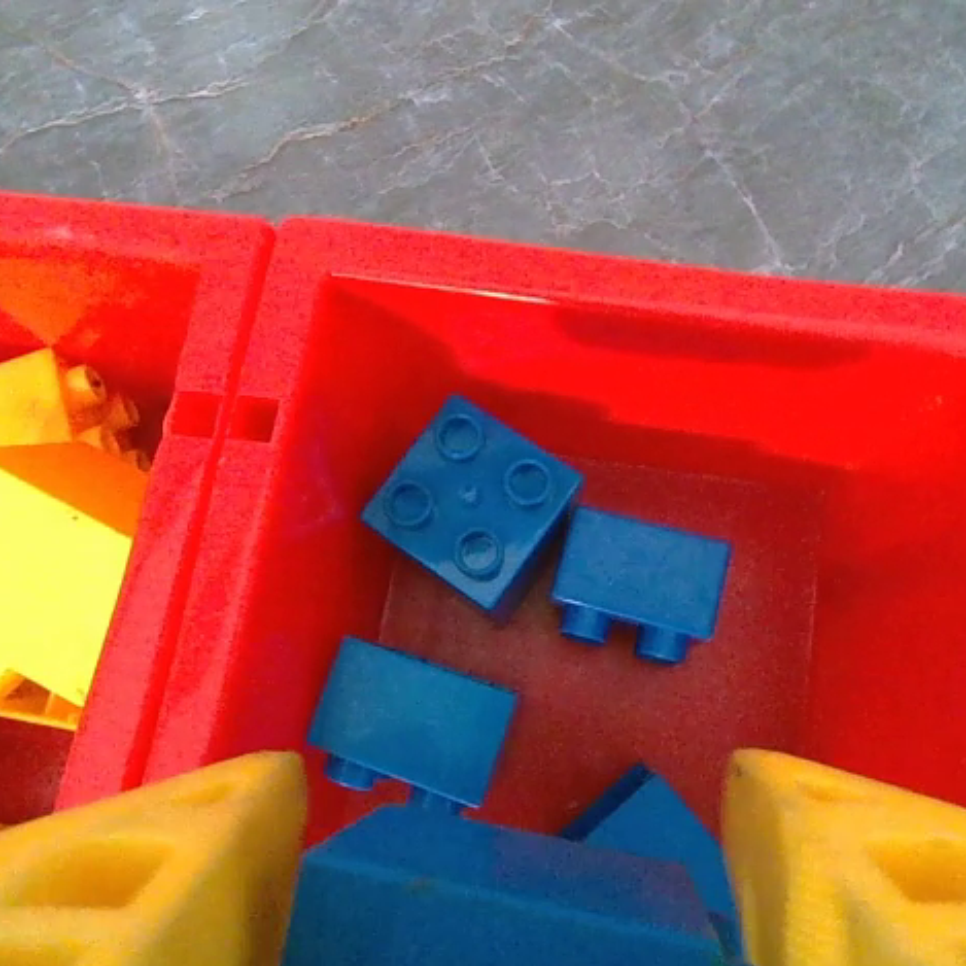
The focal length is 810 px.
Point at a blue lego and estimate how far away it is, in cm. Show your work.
Location: (474, 499)
Endpoints: (408, 452), (543, 550)
Span in the image = sqrt((543 - 408)**2 + (550 - 452)**2) = 167 px
Real span ~ 3.2 cm
Distance from the camera = focal length * real span / span in the image = 810 * 3.2 / 167 = 15.5 cm
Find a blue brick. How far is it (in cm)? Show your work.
Location: (396, 715)
Endpoints: (321, 700), (494, 761)
Span in the image = sqrt((494 - 321)**2 + (761 - 700)**2) = 183 px
Real span ~ 3.2 cm
Distance from the camera = focal length * real span / span in the image = 810 * 3.2 / 183 = 14.2 cm
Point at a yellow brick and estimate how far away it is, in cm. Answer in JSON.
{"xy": [21, 561], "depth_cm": 13.5}
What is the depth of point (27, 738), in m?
0.183
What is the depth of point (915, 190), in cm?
21.0
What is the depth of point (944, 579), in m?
0.121
